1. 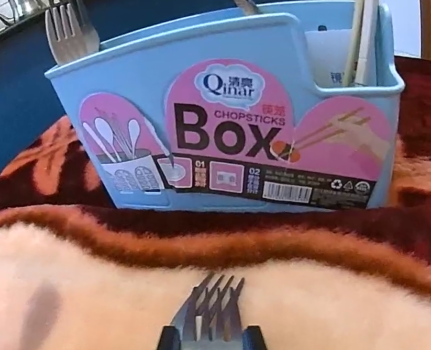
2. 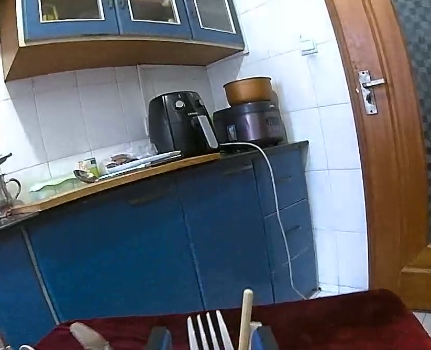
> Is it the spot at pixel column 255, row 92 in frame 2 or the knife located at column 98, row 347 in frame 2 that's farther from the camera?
the spot at pixel column 255, row 92 in frame 2
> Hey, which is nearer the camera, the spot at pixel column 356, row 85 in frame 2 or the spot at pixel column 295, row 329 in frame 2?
the spot at pixel column 295, row 329 in frame 2
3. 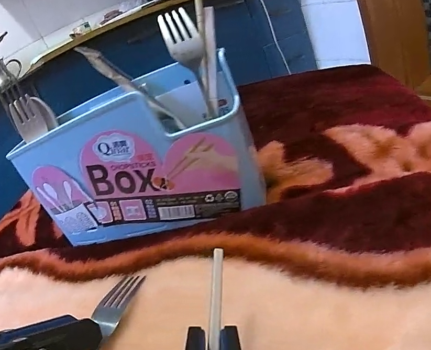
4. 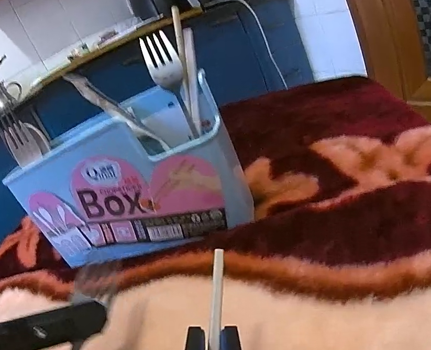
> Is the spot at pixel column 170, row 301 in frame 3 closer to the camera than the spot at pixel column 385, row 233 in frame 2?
yep
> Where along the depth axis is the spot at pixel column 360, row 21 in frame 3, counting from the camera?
around 1233mm
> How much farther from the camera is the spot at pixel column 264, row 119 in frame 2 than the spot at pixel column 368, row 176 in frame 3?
1161mm
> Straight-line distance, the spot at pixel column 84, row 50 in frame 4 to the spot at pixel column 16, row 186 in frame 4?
around 1179mm
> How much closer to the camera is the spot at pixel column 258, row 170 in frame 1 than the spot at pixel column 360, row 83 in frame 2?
1002mm
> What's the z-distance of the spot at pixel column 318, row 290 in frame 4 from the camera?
around 153mm
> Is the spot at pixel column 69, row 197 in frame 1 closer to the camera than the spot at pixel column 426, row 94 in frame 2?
yep
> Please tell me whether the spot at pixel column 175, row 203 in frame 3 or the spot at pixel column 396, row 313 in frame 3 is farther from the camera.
the spot at pixel column 175, row 203 in frame 3
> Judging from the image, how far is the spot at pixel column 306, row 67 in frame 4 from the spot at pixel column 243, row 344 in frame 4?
around 1544mm
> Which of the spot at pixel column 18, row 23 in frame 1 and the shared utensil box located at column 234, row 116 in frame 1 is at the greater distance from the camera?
the spot at pixel column 18, row 23 in frame 1
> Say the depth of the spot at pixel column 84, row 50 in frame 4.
around 1212mm
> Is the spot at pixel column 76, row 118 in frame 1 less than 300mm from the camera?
yep
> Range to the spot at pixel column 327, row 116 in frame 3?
around 316mm
